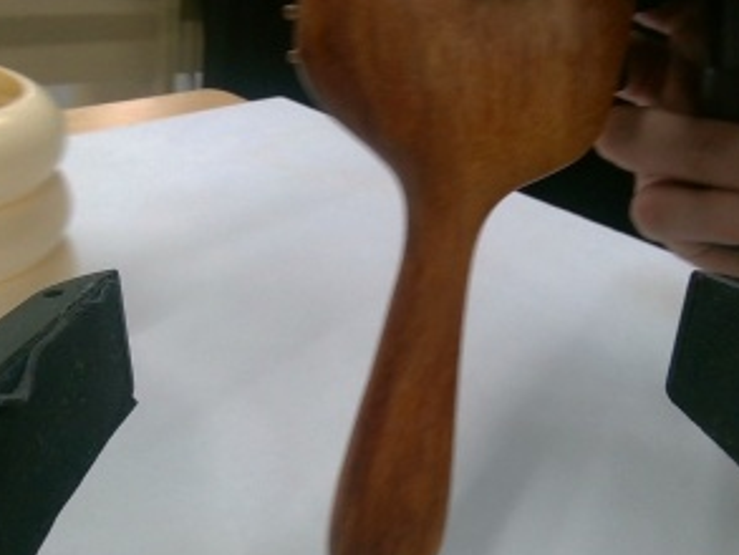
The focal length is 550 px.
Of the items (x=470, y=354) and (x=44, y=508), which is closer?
(x=44, y=508)

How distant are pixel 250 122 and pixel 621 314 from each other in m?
0.357

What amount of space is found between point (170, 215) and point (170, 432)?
0.580 ft

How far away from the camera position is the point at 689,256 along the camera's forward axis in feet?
0.613

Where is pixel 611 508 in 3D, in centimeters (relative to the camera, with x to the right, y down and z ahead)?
(10.0, 9.6, 23.1)

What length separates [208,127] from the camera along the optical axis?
48.0 cm

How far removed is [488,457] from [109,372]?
19.2 cm

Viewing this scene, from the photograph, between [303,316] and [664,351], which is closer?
[303,316]

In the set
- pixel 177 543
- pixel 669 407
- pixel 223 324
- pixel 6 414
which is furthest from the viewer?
pixel 669 407

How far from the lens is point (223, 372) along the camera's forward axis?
9.67 inches

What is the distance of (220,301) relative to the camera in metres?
0.288

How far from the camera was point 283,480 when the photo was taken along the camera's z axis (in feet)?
0.677

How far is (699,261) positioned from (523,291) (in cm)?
17.6

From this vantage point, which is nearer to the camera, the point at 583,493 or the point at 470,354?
the point at 583,493

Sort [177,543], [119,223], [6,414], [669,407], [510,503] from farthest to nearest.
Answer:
1. [119,223]
2. [669,407]
3. [510,503]
4. [177,543]
5. [6,414]

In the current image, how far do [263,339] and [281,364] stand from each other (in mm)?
19

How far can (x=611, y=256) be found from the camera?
428 mm

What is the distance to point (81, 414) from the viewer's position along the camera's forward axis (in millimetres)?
74

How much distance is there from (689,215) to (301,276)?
8.08 inches

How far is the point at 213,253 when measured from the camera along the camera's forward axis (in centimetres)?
32.2

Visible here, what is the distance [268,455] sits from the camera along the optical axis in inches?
8.42

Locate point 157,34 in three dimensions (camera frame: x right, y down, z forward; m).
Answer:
(-0.622, -0.713, 1.568)

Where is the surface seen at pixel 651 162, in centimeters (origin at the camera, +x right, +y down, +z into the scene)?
(8.7, -3.5, 17.3)
